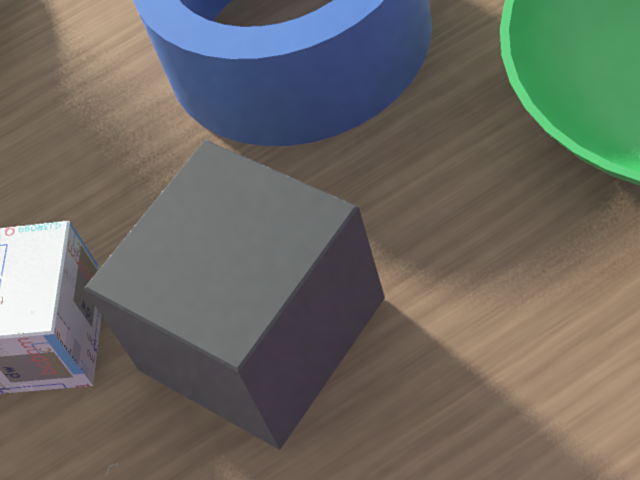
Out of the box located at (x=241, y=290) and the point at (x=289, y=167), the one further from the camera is the point at (x=289, y=167).
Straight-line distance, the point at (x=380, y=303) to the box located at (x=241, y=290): 0.066 meters.
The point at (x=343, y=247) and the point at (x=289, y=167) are 0.087 meters apart.
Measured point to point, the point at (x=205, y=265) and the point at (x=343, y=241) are 0.041 meters apart.
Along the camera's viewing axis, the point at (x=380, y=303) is 0.403 meters out.
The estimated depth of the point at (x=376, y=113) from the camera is 0.448 meters.
